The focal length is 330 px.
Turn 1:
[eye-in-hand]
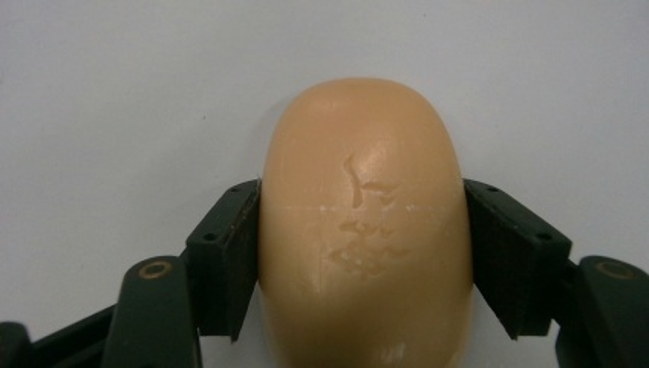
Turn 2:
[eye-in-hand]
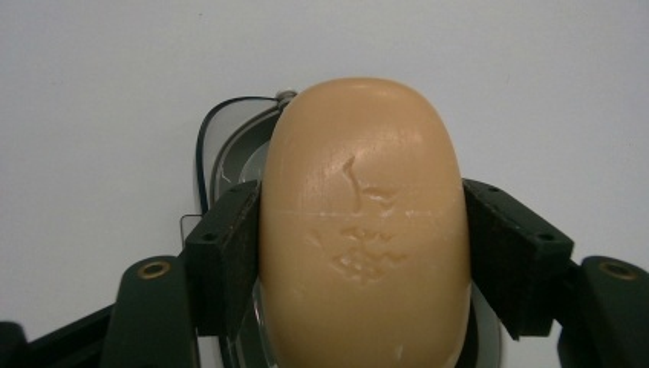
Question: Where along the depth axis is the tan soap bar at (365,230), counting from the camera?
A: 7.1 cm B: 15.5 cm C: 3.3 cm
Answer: A

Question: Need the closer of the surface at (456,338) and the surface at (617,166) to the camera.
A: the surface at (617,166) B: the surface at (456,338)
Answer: B

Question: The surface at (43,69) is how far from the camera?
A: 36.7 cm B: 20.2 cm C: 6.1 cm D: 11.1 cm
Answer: B

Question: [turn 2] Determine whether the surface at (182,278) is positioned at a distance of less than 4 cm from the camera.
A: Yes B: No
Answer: B

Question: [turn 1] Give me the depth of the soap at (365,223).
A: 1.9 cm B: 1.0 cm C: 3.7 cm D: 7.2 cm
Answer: D

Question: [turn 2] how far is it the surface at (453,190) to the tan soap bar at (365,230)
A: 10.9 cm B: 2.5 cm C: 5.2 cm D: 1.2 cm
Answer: B

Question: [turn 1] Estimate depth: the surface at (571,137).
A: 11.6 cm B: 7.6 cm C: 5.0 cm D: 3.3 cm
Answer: A

